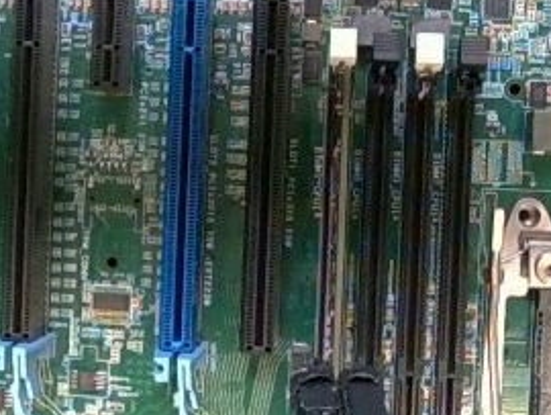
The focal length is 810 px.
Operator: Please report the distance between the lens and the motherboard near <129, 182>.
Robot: 210 mm
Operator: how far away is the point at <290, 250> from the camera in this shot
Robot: 208 mm
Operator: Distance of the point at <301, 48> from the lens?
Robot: 206 mm
